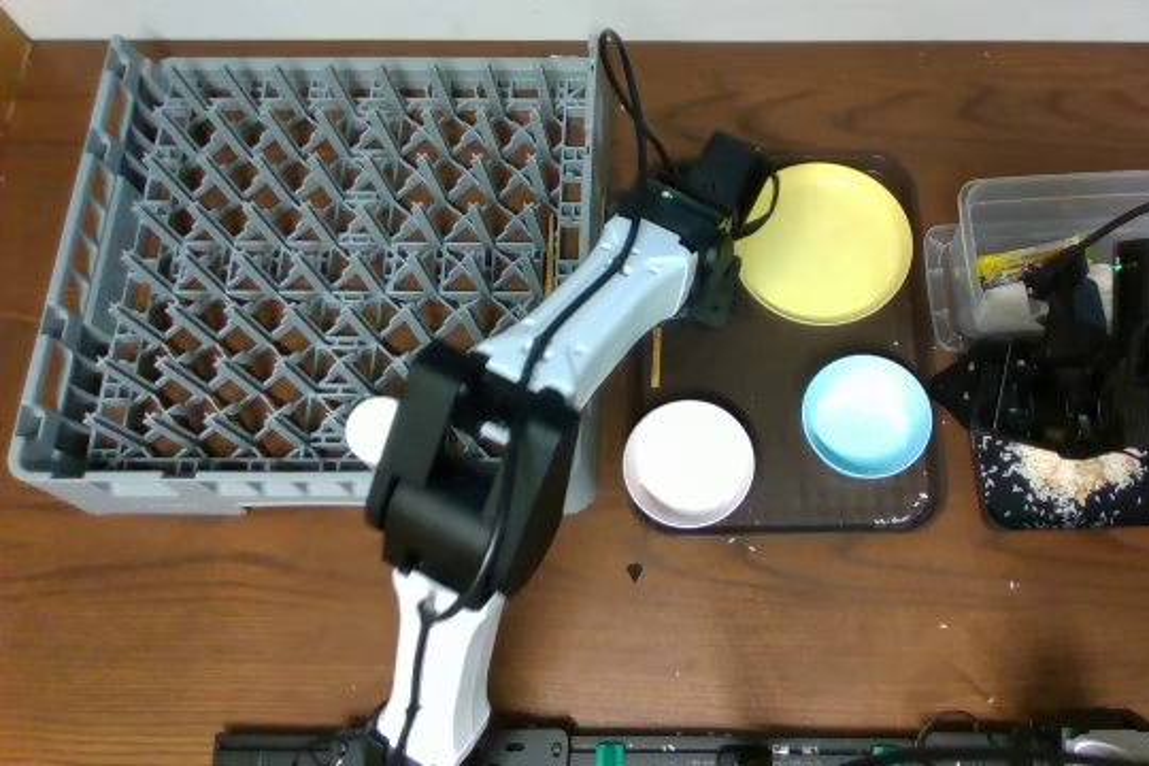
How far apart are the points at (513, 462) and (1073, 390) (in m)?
0.357
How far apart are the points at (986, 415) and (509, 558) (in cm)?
33.1
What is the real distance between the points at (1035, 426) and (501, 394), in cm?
36.1
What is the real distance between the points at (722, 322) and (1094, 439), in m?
0.325
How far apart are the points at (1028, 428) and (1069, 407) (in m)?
0.040
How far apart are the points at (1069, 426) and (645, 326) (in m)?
0.279
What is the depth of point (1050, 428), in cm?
64.1
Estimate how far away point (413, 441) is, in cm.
50.9
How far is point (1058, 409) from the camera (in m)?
0.626
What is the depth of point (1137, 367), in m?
0.586
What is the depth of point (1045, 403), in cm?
63.5
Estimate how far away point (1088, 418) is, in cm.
60.9
